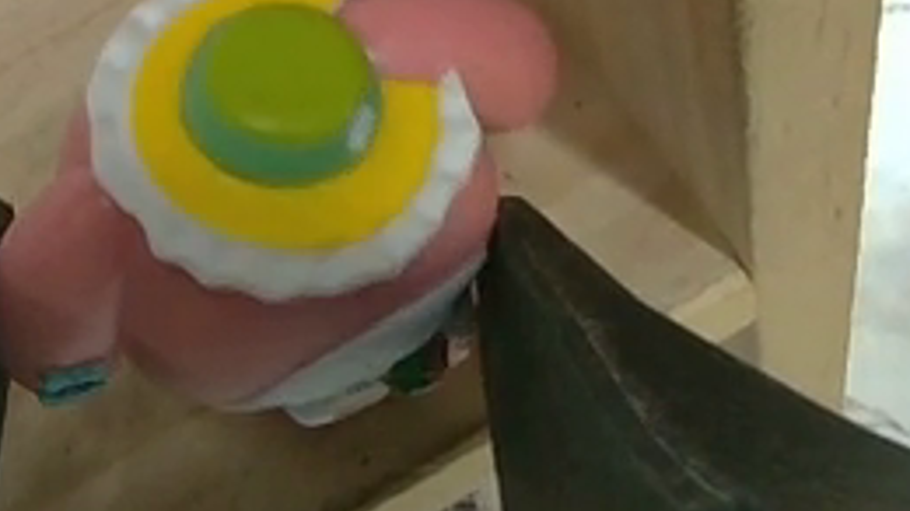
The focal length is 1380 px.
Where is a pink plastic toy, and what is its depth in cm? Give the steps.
Location: (264, 218)
Edges: (71, 124), (475, 271)
Apparent size = √((475 − 71)² + (271 − 124)²) = 430 px
True size ≈ 3.9 cm
Depth = focal length × true size / apparent size = 1380 × 3.9 / 430 = 12.5 cm
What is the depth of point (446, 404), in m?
0.155
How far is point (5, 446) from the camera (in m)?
0.169
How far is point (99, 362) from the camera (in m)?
0.126
